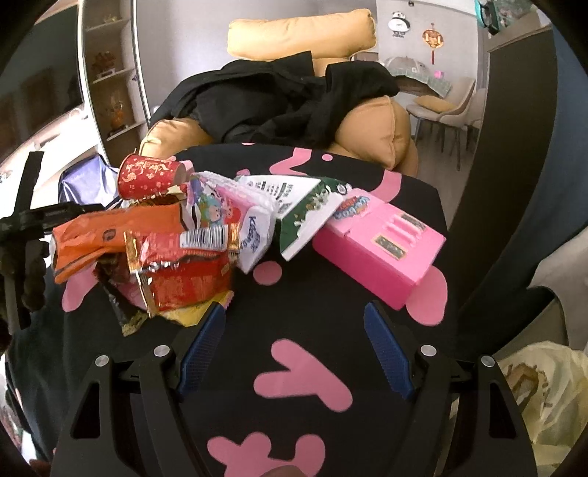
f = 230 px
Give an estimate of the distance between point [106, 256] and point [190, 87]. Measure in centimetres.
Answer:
Around 57.1 centimetres.
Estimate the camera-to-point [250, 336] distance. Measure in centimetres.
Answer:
Around 16.5 centimetres.
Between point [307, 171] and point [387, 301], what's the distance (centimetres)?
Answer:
Around 24.6 centimetres.
